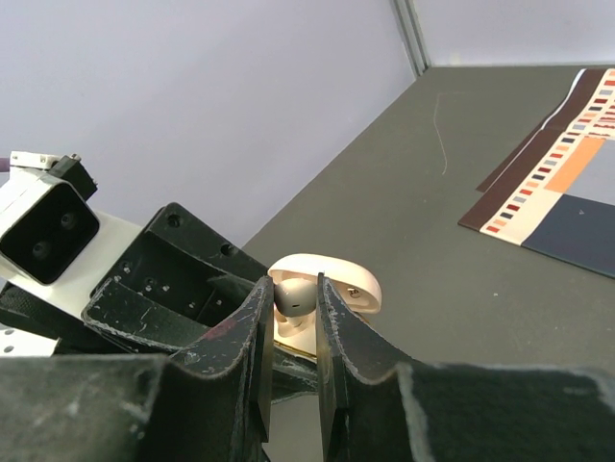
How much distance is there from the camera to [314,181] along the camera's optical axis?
27.97 inches

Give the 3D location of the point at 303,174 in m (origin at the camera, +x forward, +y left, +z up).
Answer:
(0.759, 0.008, 0.119)

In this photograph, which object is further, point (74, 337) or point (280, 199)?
point (280, 199)

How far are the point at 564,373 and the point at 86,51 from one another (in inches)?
24.47

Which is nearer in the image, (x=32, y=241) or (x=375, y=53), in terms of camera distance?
(x=32, y=241)

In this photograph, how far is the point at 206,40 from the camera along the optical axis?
0.58 metres

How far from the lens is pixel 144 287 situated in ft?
0.64

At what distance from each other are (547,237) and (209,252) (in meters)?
0.38

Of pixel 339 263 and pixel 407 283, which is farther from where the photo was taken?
pixel 407 283

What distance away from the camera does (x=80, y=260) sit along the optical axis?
0.19 m

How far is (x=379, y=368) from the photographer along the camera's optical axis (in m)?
0.07

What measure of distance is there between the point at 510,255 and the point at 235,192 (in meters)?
0.46

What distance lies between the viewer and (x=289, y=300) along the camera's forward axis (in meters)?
0.14

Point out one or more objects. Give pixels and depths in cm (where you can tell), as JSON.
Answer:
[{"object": "pale earbud", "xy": [293, 295], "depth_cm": 14.2}, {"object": "open case", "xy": [336, 278]}]

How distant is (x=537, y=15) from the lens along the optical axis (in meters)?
0.60

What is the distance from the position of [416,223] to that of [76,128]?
1.610 ft

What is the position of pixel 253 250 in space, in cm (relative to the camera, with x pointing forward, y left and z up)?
(65.5, 9.4, -2.9)

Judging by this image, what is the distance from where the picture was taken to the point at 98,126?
53.6cm
